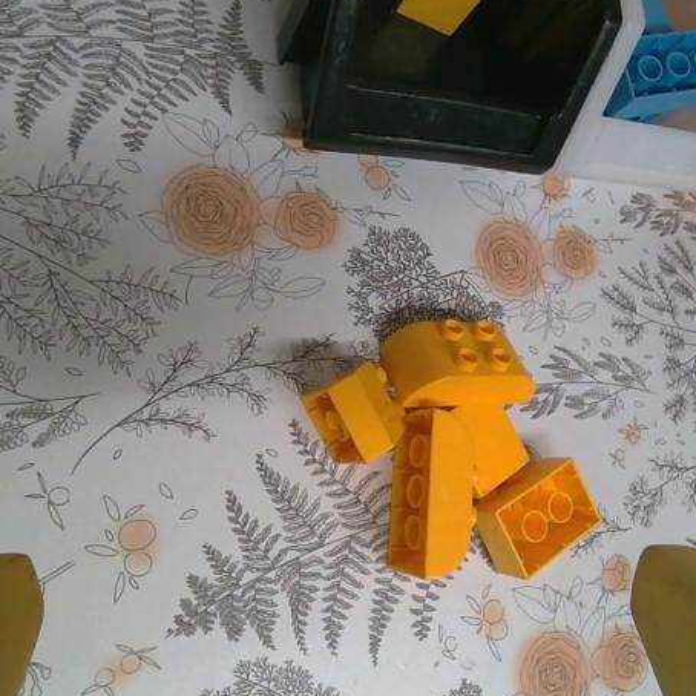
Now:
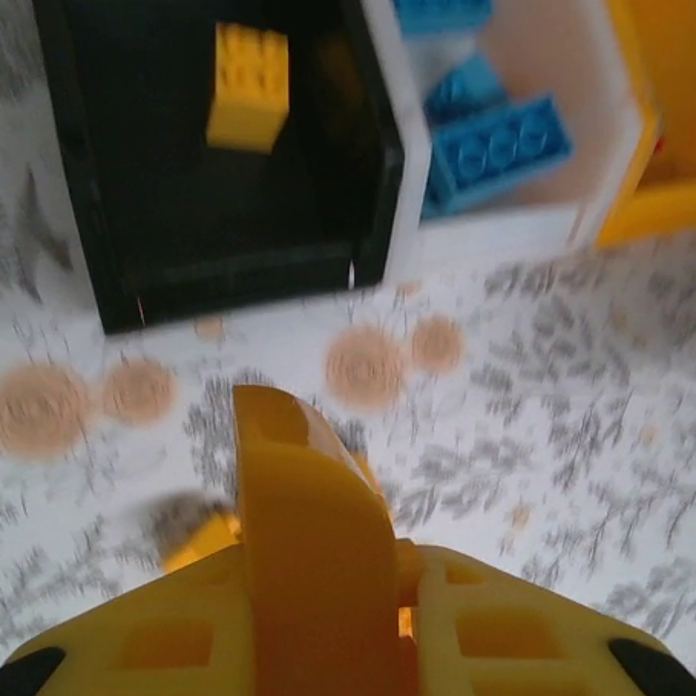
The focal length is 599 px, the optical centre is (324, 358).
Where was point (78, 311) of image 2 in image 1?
[263, 132]
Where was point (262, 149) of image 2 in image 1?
[444, 29]
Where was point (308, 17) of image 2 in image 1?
out of view
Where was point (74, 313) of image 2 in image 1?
[259, 132]
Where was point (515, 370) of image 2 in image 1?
[640, 296]
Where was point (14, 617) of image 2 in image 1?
[161, 402]
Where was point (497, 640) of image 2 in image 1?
on the gripper
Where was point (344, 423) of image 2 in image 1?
[486, 304]
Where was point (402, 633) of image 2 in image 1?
moved
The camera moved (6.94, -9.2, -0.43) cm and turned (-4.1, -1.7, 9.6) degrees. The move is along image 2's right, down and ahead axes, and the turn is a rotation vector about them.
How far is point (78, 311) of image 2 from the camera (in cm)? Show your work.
Same point in image 1: (263, 132)
Lens distortion: small
Without the rotation = (263, 132) rotated by (4.1, 1.7, -9.6) degrees = (238, 95)
Disparity in y = 95 - 311 = -216 px
Pixels from centre = 95 - 358 = -263 px
Depth = (focal length × move down - pixels from centre × move ahead) / disparity = (599 × (-9.2) - (-263) × (-0.43)) / (-216) = (-5510.8 - 113.09) / (-216) = -5623.89 / (-216) = 26.0 cm
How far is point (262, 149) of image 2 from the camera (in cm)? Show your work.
Same point in image 1: (444, 29)
Lens distortion: small
Without the rotation = (444, 29) rotated by (4.1, 1.7, -9.6) degrees = (405, -49)
Disparity in y = -49 - 149 = -198 px
Pixels from centre = -49 - 358 = -407 px
Depth = (focal length × move down - pixels from centre × move ahead) / disparity = (599 × (-9.2) - (-407) × (-0.43)) / (-198) = (-5510.8 - 175.01) / (-198) = -5685.81 / (-198) = 28.7 cm
